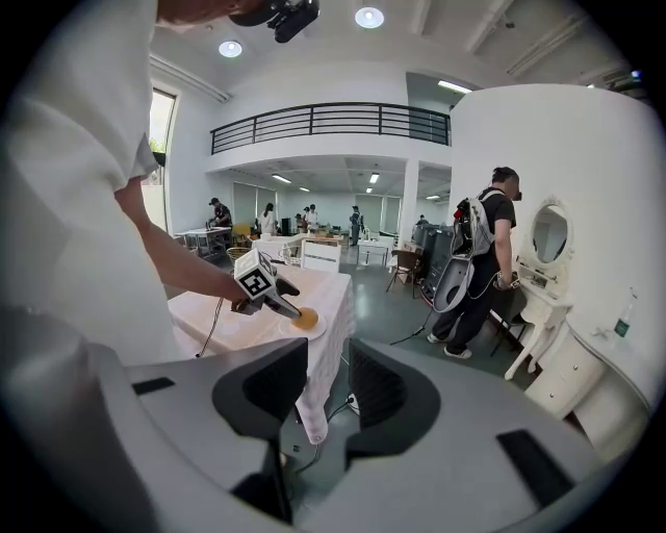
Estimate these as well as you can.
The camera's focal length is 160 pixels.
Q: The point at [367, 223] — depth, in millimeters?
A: about 5234 millimeters
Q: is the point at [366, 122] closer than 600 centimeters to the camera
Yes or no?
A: yes
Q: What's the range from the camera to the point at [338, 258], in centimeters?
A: about 125.4 centimeters
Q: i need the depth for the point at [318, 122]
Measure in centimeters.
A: about 289.3 centimeters
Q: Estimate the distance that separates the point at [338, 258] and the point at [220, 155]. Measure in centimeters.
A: about 498.8 centimeters
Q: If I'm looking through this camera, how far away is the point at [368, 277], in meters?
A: about 3.015 meters
